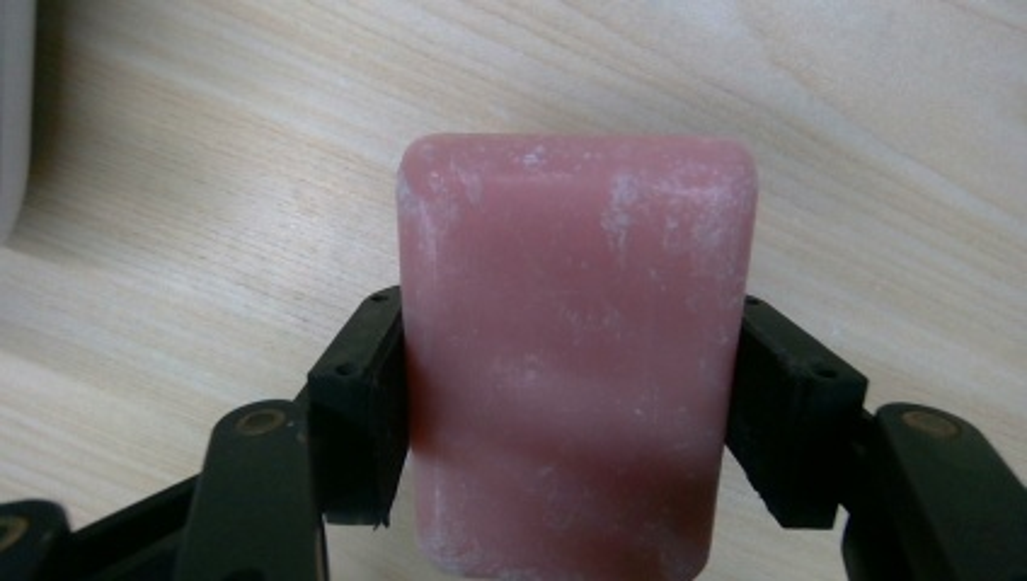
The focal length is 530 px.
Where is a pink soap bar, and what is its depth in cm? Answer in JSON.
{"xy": [575, 236], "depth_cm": 7.0}
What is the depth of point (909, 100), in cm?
11.6
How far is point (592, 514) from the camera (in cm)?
7.9
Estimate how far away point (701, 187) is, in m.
0.067
